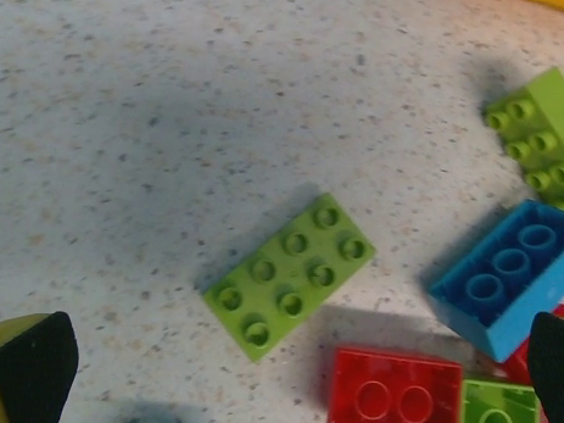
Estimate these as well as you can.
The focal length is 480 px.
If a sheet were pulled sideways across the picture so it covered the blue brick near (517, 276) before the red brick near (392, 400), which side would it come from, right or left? right
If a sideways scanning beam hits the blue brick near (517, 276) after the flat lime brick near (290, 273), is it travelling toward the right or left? right
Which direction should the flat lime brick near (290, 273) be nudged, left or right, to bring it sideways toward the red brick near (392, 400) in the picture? right
